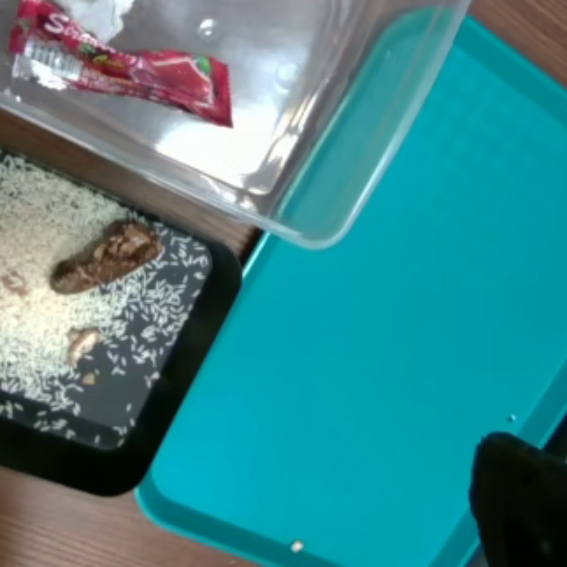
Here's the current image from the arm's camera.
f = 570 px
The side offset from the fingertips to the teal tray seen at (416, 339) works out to 6.5 inches right.
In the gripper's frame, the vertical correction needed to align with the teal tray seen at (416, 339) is 7.0 inches down.
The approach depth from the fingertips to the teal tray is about 11.4 inches.
